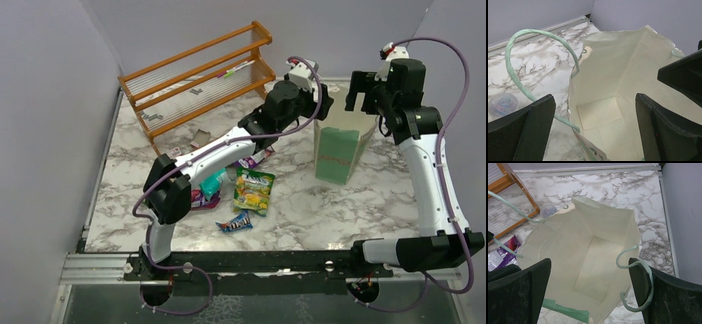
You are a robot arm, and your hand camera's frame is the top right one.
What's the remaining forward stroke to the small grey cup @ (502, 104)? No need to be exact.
11 centimeters

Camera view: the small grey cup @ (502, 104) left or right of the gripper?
Left

